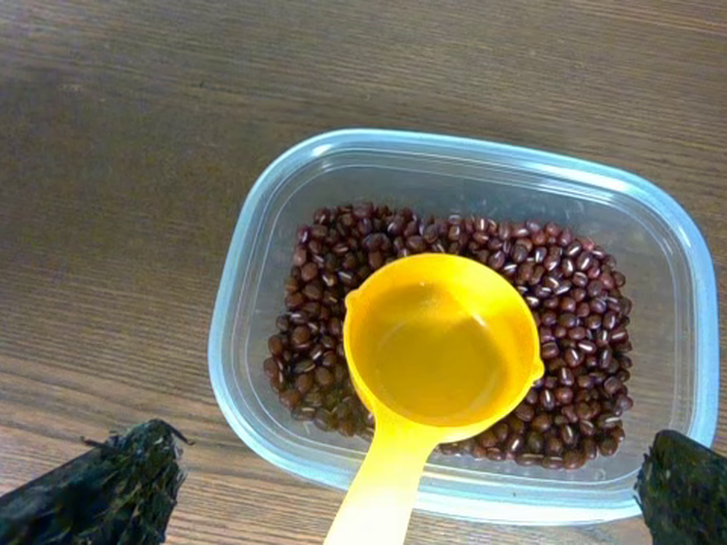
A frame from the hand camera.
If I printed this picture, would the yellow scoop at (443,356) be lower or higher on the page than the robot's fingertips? In the picture, the yellow scoop at (443,356) appears higher than the robot's fingertips.
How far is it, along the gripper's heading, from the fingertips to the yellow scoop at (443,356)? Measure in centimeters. I'd say 7.4 cm.
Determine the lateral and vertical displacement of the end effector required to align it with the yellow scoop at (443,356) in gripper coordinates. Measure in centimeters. Move 0.9 cm to the right and 2.8 cm down.
